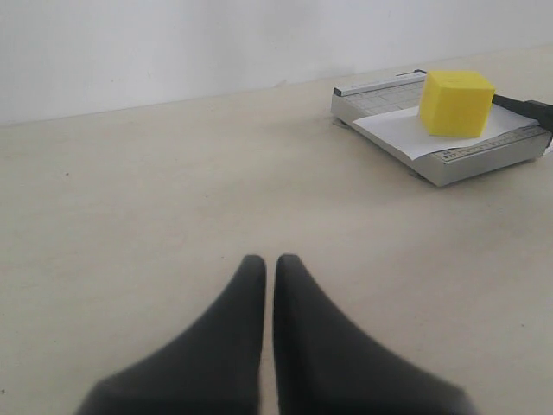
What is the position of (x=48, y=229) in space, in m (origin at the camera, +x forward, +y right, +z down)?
(0.409, -0.216, 0.040)

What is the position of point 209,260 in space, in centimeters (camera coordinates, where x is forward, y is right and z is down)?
(37.7, -5.5, 6.5)

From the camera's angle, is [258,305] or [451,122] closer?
[258,305]

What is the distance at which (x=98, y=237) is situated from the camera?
1.313ft

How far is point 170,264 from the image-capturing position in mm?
371

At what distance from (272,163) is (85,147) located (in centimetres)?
24.6

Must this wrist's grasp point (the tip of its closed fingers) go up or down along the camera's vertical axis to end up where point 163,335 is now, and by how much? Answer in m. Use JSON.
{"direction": "down", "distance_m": 0.080}

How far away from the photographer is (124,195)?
45.7cm

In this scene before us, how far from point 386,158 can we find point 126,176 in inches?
12.61

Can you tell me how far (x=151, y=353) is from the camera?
0.299m

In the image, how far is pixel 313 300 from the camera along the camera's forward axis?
89 mm

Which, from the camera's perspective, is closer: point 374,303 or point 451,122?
point 374,303

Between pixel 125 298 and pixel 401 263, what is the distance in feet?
0.785

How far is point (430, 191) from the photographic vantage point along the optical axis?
47.3 centimetres

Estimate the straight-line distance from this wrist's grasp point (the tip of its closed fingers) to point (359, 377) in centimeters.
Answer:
6.4

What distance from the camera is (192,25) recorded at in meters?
0.619

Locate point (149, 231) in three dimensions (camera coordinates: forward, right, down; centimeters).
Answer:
(40.8, -11.9, 4.2)

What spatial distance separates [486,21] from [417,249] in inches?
26.76

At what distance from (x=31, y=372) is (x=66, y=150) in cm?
32.0

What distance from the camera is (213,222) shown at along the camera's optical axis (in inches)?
16.59

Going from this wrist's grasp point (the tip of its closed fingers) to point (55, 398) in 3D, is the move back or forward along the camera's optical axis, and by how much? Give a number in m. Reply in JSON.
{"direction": "forward", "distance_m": 0.151}

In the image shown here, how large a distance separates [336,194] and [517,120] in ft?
0.881

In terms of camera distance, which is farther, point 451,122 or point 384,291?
point 451,122

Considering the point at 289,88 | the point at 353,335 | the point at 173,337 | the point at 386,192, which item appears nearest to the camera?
the point at 353,335

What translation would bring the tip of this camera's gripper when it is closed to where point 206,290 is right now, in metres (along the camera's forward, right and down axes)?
(0.226, -0.053, 0.056)

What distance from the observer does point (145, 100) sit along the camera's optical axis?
65.2 centimetres

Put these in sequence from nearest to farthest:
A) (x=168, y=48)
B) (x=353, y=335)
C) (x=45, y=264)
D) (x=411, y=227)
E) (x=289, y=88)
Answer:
1. (x=353, y=335)
2. (x=45, y=264)
3. (x=411, y=227)
4. (x=168, y=48)
5. (x=289, y=88)
